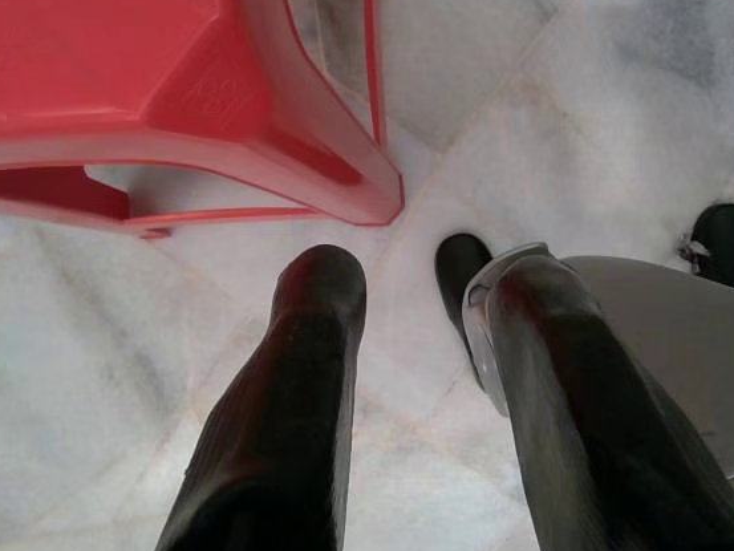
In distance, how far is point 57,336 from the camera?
69.7 cm

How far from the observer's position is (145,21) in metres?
0.197

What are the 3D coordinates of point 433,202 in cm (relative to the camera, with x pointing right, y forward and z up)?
(7.7, 62.5, 8.5)

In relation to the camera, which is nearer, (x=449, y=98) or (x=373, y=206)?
(x=373, y=206)

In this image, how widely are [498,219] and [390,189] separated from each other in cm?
15.0

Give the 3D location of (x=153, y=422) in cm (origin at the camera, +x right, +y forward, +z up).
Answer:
(-26.9, 69.5, -18.6)

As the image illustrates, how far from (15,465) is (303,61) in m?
0.715

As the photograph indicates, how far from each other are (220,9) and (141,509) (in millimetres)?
692

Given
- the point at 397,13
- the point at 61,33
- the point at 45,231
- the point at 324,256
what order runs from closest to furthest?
1. the point at 324,256
2. the point at 61,33
3. the point at 397,13
4. the point at 45,231

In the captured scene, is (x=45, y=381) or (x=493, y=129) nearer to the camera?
(x=493, y=129)

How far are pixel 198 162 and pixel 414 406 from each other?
46.7 cm

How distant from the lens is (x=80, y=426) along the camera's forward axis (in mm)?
709

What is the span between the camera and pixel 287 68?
0.836 ft

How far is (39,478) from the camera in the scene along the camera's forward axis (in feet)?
2.384

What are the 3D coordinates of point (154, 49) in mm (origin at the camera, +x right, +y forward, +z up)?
(-78, 198, 83)

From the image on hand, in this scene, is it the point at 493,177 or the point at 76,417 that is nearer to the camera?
the point at 493,177

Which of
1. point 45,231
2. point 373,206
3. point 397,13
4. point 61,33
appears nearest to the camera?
point 61,33

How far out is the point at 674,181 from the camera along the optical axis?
0.595 m

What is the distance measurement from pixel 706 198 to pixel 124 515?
81.7 centimetres

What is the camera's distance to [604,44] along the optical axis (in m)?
0.586

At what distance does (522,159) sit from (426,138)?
0.370 feet

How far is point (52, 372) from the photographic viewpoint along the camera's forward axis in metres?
0.704

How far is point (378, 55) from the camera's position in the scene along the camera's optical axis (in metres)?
0.523
